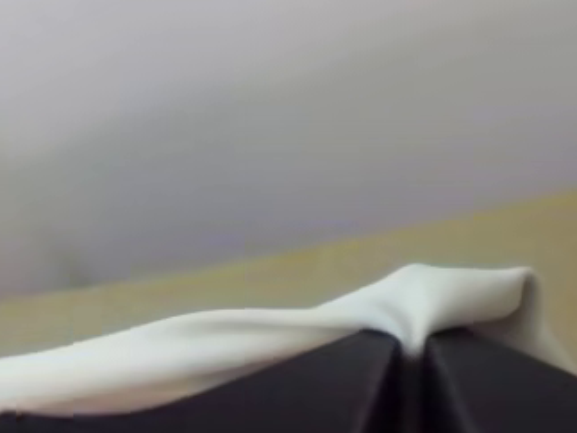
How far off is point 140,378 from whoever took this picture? 0.158m
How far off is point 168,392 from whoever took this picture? 0.155m
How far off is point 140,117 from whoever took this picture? 0.669m
